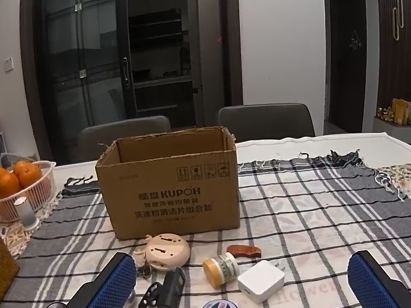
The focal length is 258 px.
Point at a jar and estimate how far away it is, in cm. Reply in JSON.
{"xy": [221, 269], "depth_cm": 33.0}
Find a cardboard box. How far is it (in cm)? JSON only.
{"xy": [171, 197], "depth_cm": 40.4}
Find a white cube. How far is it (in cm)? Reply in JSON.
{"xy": [261, 281], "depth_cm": 32.4}
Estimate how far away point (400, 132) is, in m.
2.35
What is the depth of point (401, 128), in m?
2.32
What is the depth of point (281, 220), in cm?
47.9
